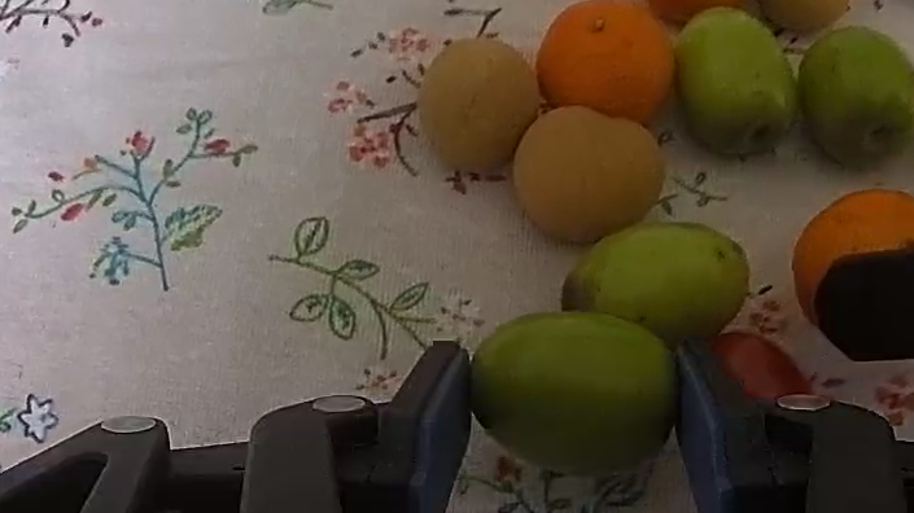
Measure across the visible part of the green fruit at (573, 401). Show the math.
True span ≈ 2.5 cm
Edge pixels: (573, 312), (573, 473)
Span in pixels = 473 − 312 = 161 px
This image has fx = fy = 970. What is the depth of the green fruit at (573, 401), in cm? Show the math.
Distance from the camera = focal length × true span / span in pixels = 970 × 2.5 / 161 = 15.1 cm
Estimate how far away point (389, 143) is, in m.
0.218
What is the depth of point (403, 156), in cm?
21.7
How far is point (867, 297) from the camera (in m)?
0.160
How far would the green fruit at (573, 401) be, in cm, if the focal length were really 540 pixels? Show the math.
Distance from the camera = focal length × true span / span in pixels = 540 × 2.5 / 161 = 8.4 cm
